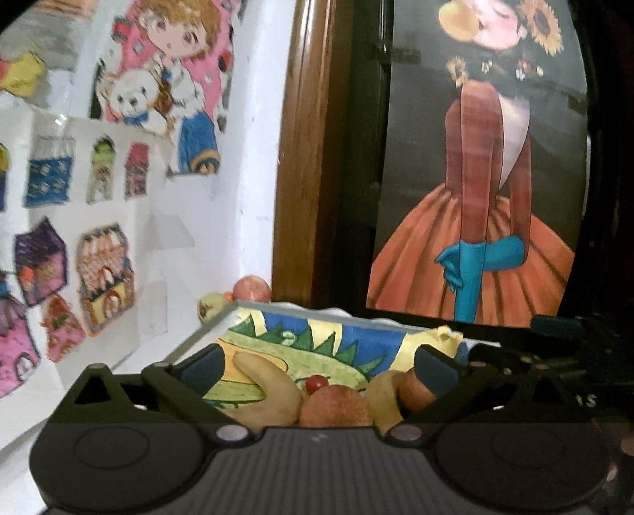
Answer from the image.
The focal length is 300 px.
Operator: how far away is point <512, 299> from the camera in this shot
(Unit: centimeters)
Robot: 66.4
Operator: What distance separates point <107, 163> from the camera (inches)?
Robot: 8.9
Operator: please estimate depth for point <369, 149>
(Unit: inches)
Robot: 25.8
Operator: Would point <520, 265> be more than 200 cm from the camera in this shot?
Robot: No.
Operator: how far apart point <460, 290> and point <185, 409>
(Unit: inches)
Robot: 29.2
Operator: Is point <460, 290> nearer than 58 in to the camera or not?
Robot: Yes.
